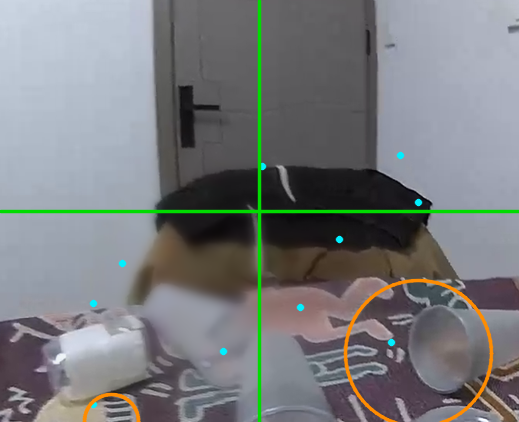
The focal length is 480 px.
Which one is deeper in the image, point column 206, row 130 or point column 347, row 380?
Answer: point column 206, row 130
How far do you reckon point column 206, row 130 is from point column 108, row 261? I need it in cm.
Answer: around 63.8cm
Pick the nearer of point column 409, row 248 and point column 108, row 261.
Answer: point column 409, row 248
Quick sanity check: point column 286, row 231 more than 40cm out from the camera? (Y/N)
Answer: Y
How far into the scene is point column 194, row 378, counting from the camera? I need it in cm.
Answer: around 47.1cm
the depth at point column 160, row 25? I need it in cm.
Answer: around 168.8cm
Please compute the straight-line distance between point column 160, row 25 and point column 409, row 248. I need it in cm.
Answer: around 134.1cm
